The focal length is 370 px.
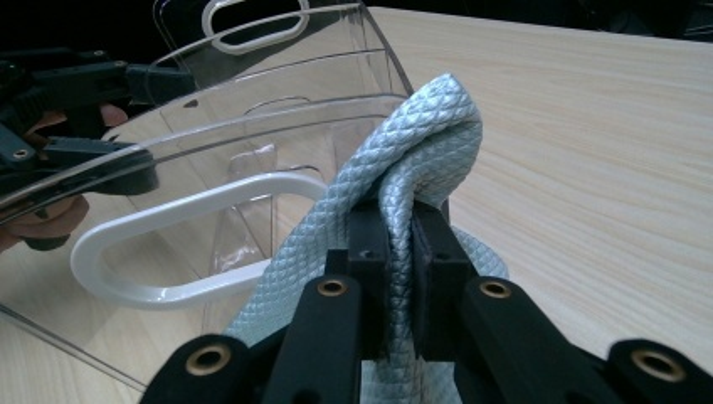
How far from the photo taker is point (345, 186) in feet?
0.299

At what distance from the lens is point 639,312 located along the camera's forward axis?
18.1 cm

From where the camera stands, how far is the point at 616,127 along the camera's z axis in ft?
0.915

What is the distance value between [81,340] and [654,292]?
0.344m

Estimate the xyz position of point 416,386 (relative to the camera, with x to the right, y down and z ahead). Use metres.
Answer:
(0.013, 0.041, 0.082)

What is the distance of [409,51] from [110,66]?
1.104 ft

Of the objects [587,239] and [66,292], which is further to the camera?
[66,292]

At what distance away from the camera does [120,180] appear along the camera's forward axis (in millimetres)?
161

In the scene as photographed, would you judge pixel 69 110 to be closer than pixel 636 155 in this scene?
Yes

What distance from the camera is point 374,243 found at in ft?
0.253

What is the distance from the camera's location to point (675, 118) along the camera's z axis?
0.893 ft

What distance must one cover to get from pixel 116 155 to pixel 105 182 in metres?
0.015

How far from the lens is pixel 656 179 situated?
0.236 metres

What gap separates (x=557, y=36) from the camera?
0.402 metres

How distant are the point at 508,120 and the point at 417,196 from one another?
0.252m

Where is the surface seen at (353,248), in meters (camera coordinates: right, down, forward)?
(0.000, 0.010, 0.076)

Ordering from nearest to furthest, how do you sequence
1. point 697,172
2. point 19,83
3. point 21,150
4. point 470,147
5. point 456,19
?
point 470,147 < point 21,150 < point 19,83 < point 697,172 < point 456,19

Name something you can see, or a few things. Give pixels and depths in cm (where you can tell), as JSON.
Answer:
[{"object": "pale blue cloth", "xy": [426, 140], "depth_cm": 9.1}, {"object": "clear box", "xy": [253, 127]}]
